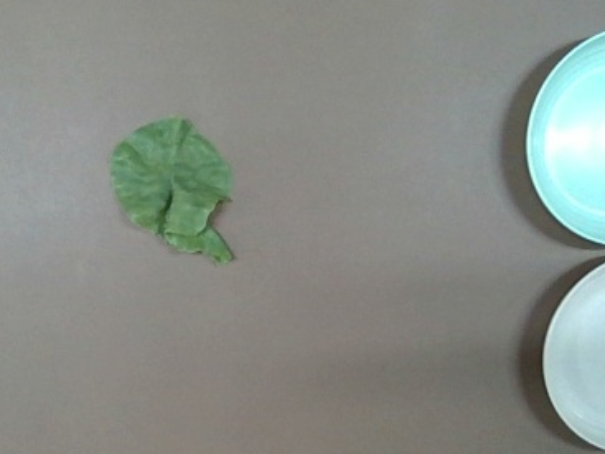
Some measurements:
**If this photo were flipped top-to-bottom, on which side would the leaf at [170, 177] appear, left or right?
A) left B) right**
A

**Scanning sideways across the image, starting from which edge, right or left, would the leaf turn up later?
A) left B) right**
B

